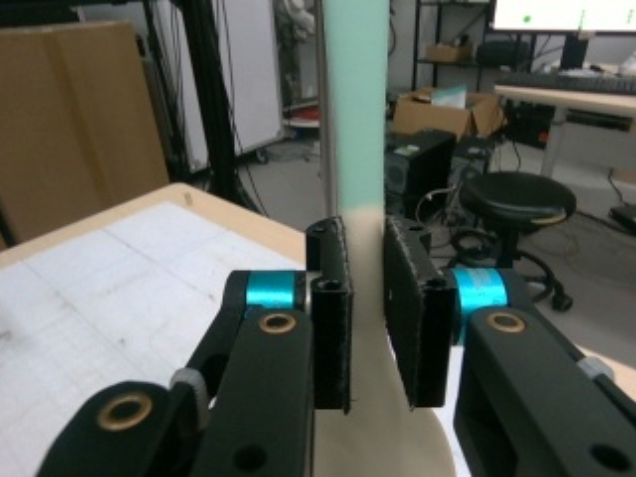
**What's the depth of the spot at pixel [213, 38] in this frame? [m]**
Looks like 1.49 metres.

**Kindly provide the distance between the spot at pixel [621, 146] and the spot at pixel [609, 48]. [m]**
0.49 metres

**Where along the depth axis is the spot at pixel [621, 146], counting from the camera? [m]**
The camera is 1.63 metres from the spot at pixel [621, 146].

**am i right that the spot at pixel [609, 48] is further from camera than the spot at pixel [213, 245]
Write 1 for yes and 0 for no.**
1

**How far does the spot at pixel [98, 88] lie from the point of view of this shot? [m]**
It's 1.90 metres away.

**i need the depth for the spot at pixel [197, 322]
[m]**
The depth is 0.53 metres.

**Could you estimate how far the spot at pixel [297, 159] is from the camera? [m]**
It's about 2.87 metres away.

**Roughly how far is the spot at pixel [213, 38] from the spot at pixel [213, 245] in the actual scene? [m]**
Close to 1.08 metres.

